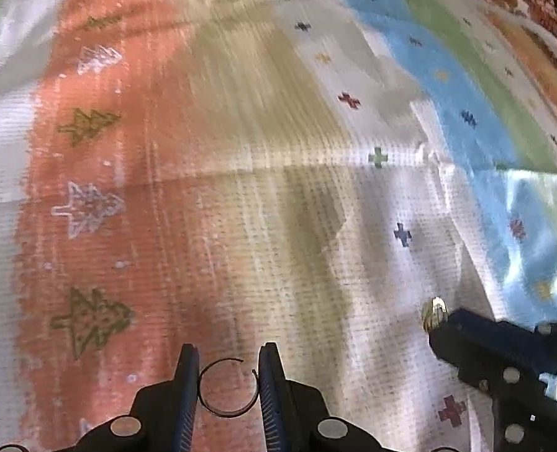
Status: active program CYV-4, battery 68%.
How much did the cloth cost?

Can't tell from a photo.

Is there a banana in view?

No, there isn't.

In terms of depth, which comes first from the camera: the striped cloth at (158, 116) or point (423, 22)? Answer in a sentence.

Comparing the striped cloth at (158, 116) with point (423, 22), the nearer to the camera is the striped cloth at (158, 116).

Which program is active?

The active program is CYV-4.

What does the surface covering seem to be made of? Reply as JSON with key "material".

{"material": "fabric"}

